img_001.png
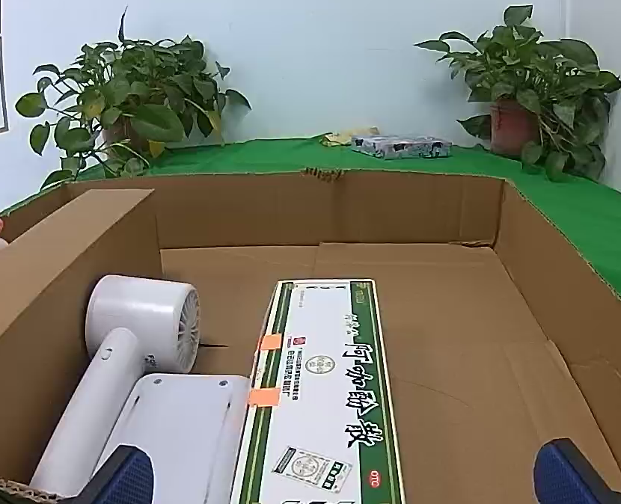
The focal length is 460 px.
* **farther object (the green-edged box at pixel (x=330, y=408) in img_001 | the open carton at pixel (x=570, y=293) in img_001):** the open carton
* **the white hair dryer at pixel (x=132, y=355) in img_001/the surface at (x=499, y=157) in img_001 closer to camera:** the white hair dryer at pixel (x=132, y=355) in img_001
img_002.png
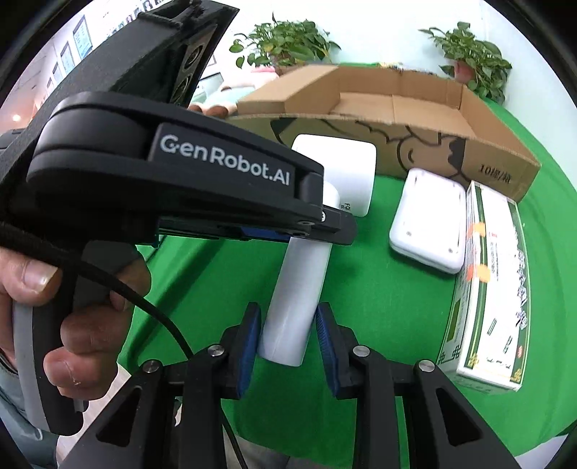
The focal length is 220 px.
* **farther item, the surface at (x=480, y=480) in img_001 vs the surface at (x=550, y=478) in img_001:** the surface at (x=480, y=480) in img_001
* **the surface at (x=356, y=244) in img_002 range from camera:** 16.5 cm
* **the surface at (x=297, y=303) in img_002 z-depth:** 11.0 cm
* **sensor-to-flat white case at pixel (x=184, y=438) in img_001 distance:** 18.5 cm
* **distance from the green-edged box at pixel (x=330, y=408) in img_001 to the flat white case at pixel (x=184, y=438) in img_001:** 6.7 cm
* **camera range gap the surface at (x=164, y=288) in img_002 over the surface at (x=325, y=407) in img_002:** 6.2 cm
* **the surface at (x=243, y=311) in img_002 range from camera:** 14.9 cm
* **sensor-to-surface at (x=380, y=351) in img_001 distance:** 21.8 cm
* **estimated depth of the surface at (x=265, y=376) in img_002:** 12.1 cm
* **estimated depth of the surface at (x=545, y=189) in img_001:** 75.0 cm
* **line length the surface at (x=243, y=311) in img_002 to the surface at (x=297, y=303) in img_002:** 5.6 cm
